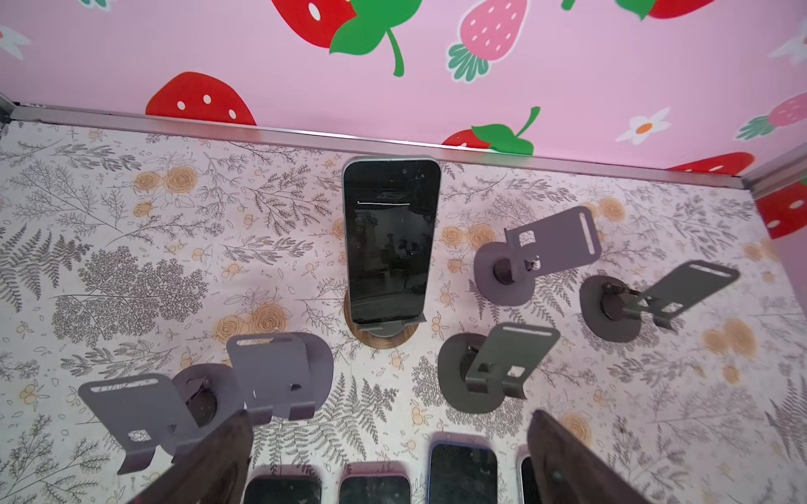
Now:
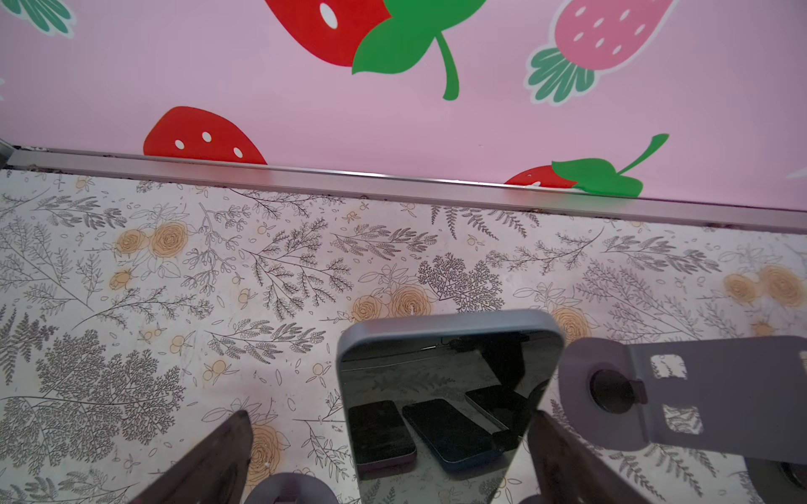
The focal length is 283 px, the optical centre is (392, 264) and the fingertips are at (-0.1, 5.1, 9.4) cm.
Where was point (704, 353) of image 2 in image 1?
[543, 225]
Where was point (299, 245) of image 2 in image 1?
[289, 184]
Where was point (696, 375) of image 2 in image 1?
[540, 239]
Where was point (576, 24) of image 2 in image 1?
[471, 30]
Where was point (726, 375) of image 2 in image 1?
[551, 234]
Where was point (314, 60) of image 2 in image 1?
[301, 42]
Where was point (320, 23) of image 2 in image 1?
[308, 16]
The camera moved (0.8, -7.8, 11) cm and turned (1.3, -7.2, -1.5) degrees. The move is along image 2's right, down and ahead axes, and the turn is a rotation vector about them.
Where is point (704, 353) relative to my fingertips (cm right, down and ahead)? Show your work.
Same point in image 1: (543, 225)
Lens distortion: small, but non-square pixels can throw off triangulation
Depth ≈ 17.4 cm
Right of the camera ≈ 19.3 cm
Down from the camera ≈ 5.1 cm
From the fingertips = (right, down, depth) − fingertips = (19.3, 5.1, 17.4) − (-0.1, 5.1, 9.4) = (19.4, 0.0, 8.0) cm
Between the fingers? no
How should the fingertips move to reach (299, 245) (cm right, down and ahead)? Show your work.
Same point in image 1: (289, 184)
Lens distortion: small, but non-square pixels can throw off triangulation
Depth ≈ 29.3 cm
Right of the camera ≈ -9.6 cm
Down from the camera ≈ -1.8 cm
From the fingertips = (right, down, depth) − fingertips = (-9.6, -1.8, 29.3) − (-0.1, 5.1, 9.4) = (-9.5, -6.9, 19.9) cm
Between the fingers? no
